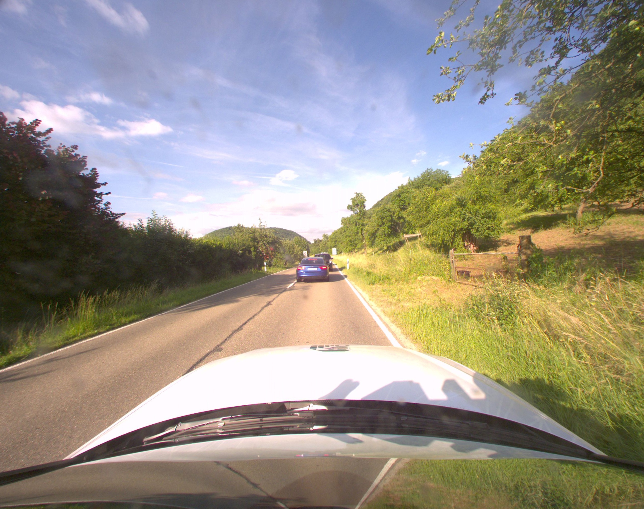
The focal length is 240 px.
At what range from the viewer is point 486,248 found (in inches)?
697

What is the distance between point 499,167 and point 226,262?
2323 centimetres

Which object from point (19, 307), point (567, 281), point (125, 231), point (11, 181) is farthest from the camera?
point (125, 231)

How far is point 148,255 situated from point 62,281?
545 centimetres

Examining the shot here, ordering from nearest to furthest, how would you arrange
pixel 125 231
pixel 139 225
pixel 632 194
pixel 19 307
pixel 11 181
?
pixel 632 194 < pixel 11 181 < pixel 19 307 < pixel 125 231 < pixel 139 225

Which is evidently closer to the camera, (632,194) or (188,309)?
(632,194)

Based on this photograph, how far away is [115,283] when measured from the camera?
11.1 meters

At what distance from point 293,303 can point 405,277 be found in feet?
21.2

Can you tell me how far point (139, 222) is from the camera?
42.7ft

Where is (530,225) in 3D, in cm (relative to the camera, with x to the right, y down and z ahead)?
(1696, -230, 2003)

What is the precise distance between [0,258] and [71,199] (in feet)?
7.87

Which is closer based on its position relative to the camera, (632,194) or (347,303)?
(632,194)

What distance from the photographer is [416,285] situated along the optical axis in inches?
400

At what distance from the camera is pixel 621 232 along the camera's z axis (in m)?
12.6

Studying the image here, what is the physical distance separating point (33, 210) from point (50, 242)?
289cm

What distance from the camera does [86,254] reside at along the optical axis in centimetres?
811

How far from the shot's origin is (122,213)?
8.38 meters

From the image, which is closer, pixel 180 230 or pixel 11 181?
pixel 11 181

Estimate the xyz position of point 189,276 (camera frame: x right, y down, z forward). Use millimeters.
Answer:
(-9739, 1634, 17132)

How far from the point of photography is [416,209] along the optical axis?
710 inches

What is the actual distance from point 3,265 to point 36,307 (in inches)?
119

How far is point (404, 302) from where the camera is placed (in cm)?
737

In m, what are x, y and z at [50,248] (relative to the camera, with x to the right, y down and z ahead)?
(-8.71, -0.13, 7.60)
